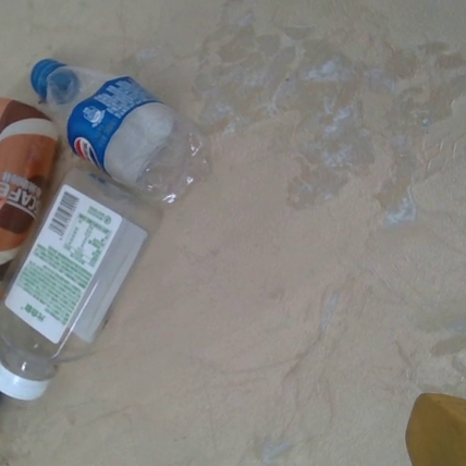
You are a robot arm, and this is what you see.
<question>With x increasing rightward, is the step dx from the image centre to the blue-labelled bottle near (x=118, y=125) positive?</question>
<answer>No.</answer>
<question>To keep a tool well away from the brown bottle near (x=3, y=196), on which side of the blue-labelled bottle near (x=118, y=125) should it wait, left or right in the image?</question>
<answer>Right.</answer>
